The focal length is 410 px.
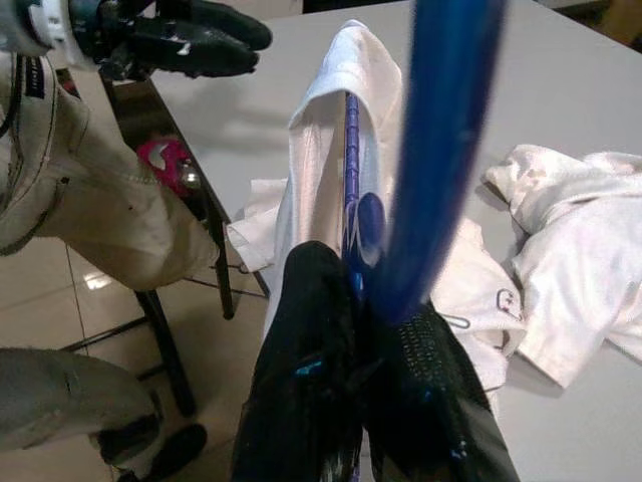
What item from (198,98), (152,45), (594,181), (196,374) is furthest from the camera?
(196,374)

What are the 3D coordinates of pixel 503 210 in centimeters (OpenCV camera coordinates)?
(17.6, -2.5, 38.3)

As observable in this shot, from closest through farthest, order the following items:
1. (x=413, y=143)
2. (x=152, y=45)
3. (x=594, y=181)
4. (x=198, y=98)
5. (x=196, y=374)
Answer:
(x=413, y=143) < (x=152, y=45) < (x=594, y=181) < (x=198, y=98) < (x=196, y=374)

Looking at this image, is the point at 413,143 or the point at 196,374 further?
the point at 196,374

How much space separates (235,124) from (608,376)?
0.409 metres

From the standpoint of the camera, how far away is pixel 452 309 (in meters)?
0.280

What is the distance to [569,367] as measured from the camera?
10.88 inches

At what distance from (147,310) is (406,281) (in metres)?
0.981

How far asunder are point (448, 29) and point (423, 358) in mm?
46

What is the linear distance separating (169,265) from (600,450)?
54.3 cm

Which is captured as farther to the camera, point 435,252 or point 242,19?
point 242,19

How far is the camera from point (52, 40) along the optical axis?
0.272m

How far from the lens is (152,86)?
1.624 feet

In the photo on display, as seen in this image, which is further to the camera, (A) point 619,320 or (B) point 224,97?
(B) point 224,97

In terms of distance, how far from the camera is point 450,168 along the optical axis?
6.1 centimetres

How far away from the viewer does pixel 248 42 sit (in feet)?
0.949

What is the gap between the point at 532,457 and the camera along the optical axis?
243mm

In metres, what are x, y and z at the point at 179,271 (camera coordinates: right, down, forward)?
(-0.225, 0.057, 0.634)

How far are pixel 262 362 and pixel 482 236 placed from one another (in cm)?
32.8

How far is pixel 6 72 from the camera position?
1.226 ft

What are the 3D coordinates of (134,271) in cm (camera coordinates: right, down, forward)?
(-27.8, 5.3, 59.5)

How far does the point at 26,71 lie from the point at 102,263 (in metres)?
0.286

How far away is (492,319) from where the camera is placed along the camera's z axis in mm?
264
